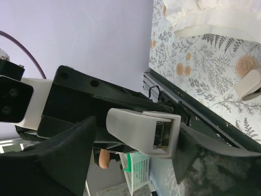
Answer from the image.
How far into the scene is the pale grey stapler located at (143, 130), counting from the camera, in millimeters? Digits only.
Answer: 105
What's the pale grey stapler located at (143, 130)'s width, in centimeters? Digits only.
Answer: 2.7
